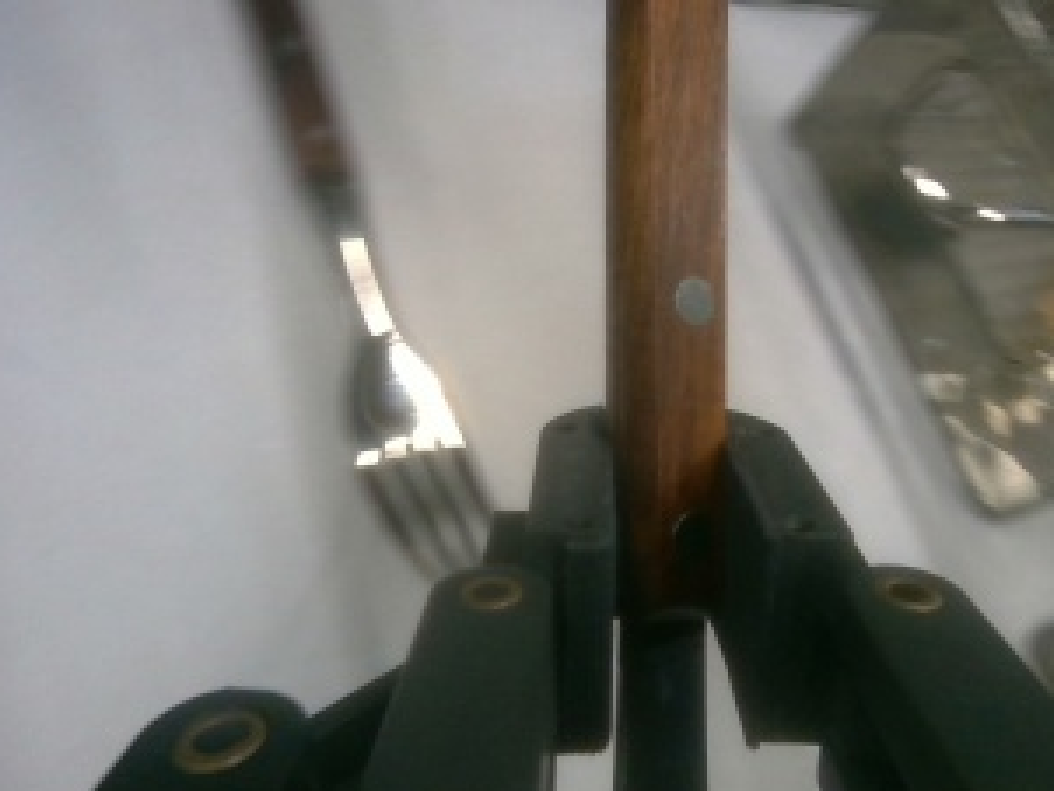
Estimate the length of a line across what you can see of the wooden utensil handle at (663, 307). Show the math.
Physical span ~ 1.3 cm
Edges: (609, 307), (721, 308)
Span in the image = sqrt((721 - 609)**2 + (308 - 307)**2) = 112 px
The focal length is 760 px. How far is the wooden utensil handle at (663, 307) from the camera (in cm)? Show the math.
Depth = focal length * physical span / span in the image = 760 * 1.3 / 112 = 8.8 cm
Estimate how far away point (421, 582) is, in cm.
15.5
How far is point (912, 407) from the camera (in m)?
0.23
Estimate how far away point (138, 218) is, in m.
0.16
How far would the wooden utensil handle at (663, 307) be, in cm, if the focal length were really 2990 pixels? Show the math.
Depth = focal length * physical span / span in the image = 2990 * 1.3 / 112 = 34.7 cm
